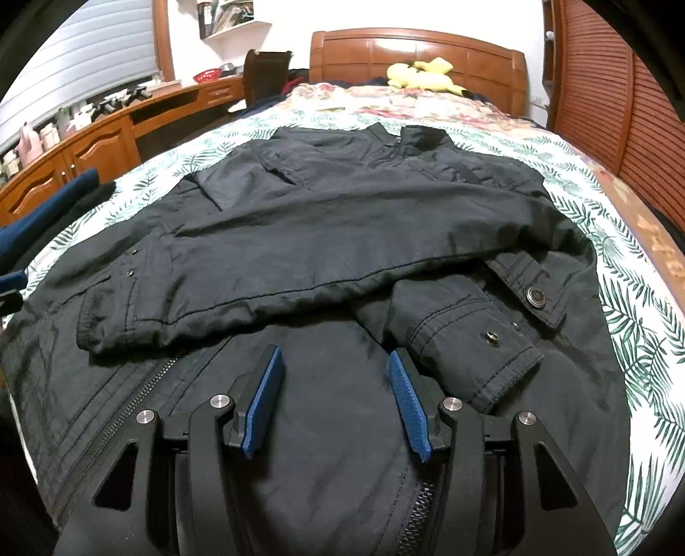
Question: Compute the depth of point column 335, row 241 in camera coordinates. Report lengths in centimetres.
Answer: approximately 15.6 cm

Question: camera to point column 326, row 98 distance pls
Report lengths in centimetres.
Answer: approximately 113.7 cm

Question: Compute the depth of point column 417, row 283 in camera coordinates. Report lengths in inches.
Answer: approximately 5.4 in

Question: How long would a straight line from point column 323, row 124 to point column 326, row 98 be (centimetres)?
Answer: approximately 78.2 cm

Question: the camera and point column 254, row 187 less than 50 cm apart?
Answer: yes

